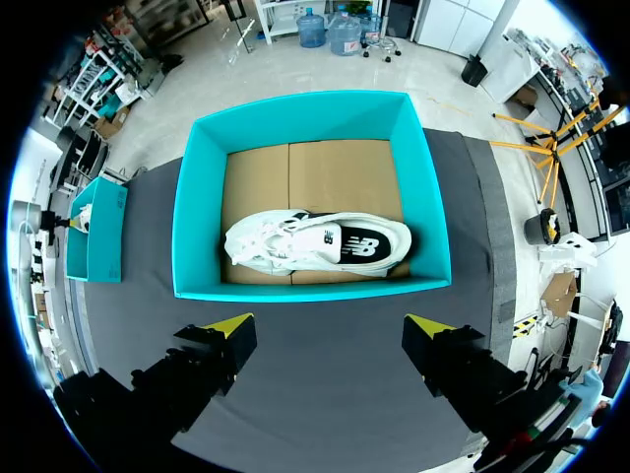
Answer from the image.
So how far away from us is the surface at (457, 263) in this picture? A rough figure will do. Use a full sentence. The scene depth at the surface at (457, 263) is 36 centimetres.
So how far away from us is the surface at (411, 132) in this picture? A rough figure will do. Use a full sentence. The scene depth at the surface at (411, 132) is 27 centimetres.
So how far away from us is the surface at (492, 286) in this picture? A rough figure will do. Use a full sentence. The scene depth at the surface at (492, 286) is 35 centimetres.
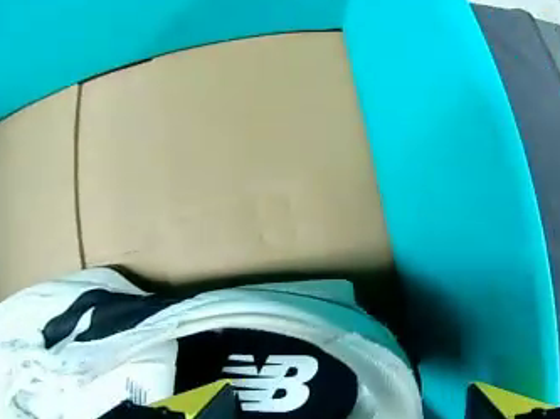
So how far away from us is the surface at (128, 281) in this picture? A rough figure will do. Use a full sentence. The scene depth at the surface at (128, 281) is 21 centimetres.
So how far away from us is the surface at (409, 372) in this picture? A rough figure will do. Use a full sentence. The scene depth at the surface at (409, 372) is 10 centimetres.
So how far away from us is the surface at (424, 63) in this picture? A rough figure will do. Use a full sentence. The scene depth at the surface at (424, 63) is 13 centimetres.
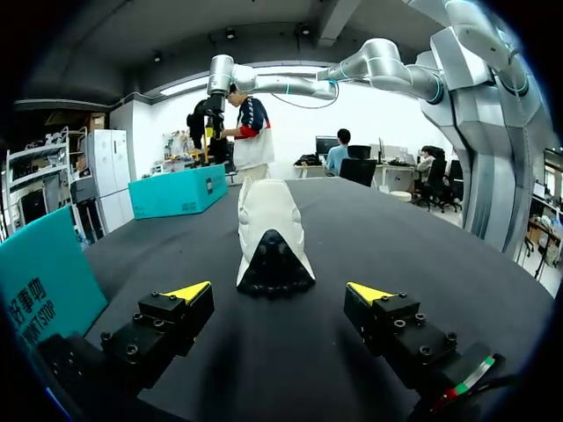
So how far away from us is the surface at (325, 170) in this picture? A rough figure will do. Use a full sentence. The scene depth at the surface at (325, 170) is 260 centimetres.
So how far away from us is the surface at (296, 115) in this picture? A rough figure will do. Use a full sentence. The scene depth at the surface at (296, 115) is 297 centimetres.
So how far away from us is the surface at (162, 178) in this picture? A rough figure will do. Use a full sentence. The scene depth at the surface at (162, 178) is 50 centimetres.
